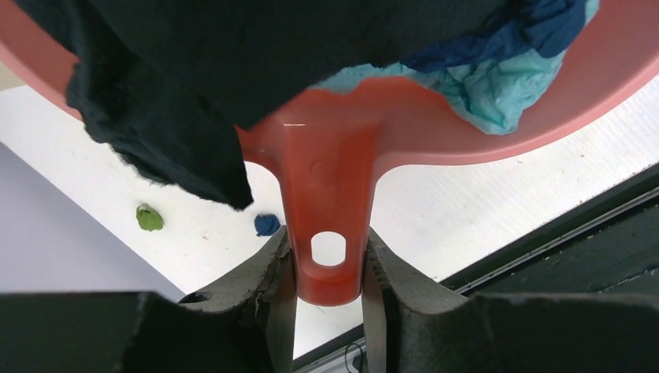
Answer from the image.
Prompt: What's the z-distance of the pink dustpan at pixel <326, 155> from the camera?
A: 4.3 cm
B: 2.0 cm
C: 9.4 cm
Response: C

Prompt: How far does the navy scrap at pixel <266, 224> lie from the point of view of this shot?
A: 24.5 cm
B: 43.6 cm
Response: B

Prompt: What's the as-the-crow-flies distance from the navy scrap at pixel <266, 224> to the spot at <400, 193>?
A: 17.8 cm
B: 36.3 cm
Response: A

